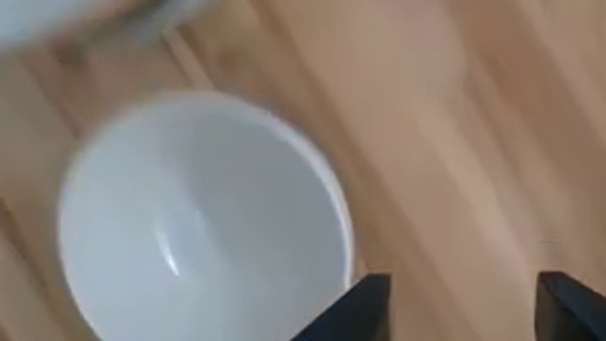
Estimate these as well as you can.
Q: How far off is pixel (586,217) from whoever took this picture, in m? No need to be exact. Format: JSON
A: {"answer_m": 0.34}
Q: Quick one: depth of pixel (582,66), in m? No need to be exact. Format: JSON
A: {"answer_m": 0.33}
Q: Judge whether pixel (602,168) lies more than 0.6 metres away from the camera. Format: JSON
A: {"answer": false}
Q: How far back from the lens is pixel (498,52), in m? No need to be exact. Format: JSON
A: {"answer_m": 0.34}
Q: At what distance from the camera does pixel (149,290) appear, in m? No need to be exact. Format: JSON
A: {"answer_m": 0.37}
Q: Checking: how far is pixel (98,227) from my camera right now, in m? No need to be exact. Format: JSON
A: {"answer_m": 0.36}
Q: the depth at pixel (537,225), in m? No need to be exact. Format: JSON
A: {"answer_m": 0.35}
